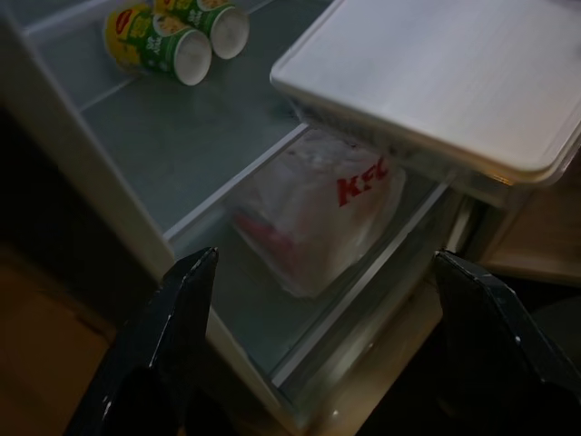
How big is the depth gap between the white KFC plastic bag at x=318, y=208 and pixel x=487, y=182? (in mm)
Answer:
Roughly 227 mm
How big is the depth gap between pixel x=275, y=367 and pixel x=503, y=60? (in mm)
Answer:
Roughly 219 mm
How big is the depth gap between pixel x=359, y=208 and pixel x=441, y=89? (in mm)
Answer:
Roughly 260 mm
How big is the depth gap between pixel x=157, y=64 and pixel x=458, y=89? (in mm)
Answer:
Roughly 196 mm
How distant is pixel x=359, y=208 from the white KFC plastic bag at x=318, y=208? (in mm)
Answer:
Roughly 70 mm
